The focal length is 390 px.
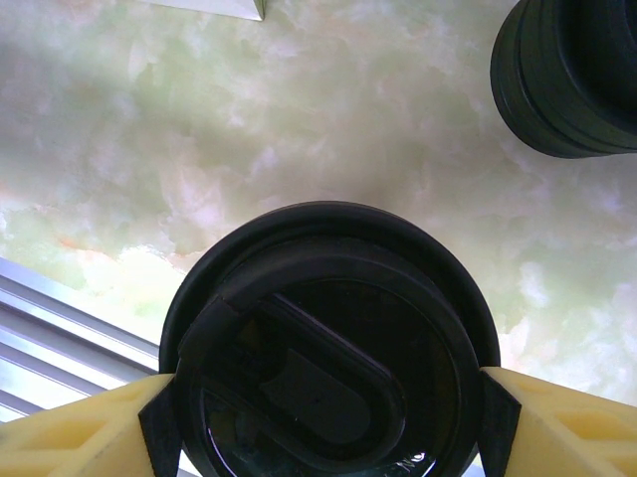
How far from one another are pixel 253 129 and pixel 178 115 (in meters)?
0.041

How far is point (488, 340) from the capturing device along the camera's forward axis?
0.095m

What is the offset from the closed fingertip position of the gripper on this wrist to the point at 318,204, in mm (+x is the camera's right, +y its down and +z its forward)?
(-2, -45, 2)

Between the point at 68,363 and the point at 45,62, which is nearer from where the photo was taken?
the point at 45,62

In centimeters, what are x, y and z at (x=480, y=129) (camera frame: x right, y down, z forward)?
(8.2, -5.7, 19.9)

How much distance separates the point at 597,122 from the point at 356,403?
0.128 meters

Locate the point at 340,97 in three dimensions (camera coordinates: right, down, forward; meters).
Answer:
(0.010, -0.073, 0.201)

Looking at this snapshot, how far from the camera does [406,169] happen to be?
20.4 centimetres

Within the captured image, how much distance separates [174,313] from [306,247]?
0.040m

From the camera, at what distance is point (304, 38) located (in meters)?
0.197

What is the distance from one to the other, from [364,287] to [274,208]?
13.4 cm

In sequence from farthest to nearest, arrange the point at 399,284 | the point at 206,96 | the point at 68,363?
the point at 68,363 > the point at 206,96 > the point at 399,284

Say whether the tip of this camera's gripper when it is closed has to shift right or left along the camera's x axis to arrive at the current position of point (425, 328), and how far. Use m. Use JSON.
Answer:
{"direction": "right", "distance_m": 0.021}

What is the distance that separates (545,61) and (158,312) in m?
0.222

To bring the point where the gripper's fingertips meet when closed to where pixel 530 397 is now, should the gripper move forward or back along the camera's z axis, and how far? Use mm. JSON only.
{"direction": "back", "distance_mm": 19}

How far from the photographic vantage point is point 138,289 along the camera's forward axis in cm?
22.2

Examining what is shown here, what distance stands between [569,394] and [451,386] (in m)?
0.023

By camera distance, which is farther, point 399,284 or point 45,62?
point 45,62

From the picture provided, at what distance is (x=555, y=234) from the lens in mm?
205

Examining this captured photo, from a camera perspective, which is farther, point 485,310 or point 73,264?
point 73,264

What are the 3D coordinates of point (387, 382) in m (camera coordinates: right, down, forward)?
(0.015, 0.032, 0.085)

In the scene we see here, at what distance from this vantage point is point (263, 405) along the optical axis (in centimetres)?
8.6

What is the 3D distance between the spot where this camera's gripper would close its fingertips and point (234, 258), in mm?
39

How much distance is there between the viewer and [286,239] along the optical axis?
0.308 ft

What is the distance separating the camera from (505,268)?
209 mm

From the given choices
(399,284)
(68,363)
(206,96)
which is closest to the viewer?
(399,284)

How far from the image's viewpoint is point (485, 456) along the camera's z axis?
0.086 metres
